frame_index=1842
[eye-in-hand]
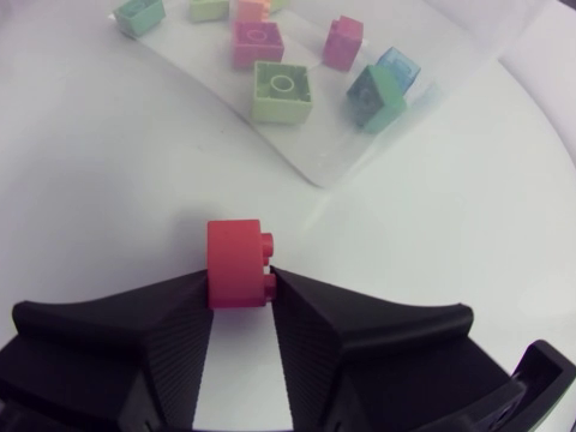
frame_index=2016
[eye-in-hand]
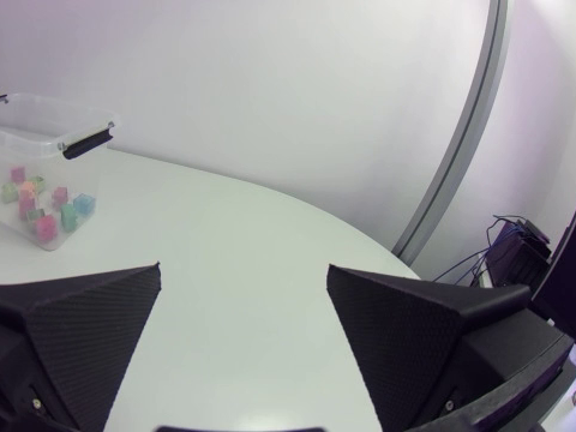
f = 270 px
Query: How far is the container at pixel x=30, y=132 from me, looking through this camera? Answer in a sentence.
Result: The picture puts the container at pixel x=30, y=132 at a depth of 32.5 centimetres.
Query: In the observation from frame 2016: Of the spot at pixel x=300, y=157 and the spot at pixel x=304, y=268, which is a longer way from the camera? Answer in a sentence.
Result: Between the spot at pixel x=300, y=157 and the spot at pixel x=304, y=268, the object deeper in the scene is the spot at pixel x=300, y=157.
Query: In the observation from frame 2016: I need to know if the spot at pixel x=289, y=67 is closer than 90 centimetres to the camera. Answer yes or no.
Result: Yes
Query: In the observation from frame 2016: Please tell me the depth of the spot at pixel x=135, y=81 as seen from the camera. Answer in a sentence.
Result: The estimated depth of the spot at pixel x=135, y=81 from the camera is 55.0 centimetres.
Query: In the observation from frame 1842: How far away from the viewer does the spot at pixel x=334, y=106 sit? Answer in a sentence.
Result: The estimated depth of the spot at pixel x=334, y=106 from the camera is 17.3 centimetres.
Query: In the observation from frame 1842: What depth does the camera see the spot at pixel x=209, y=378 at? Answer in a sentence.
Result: The z-distance from the camera to the spot at pixel x=209, y=378 is 10.9 centimetres.
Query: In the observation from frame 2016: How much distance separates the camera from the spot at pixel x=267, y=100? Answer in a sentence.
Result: Relative to the camera, the spot at pixel x=267, y=100 sits at a depth of 64.9 centimetres.
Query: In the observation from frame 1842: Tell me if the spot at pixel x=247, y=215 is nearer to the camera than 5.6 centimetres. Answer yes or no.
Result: No
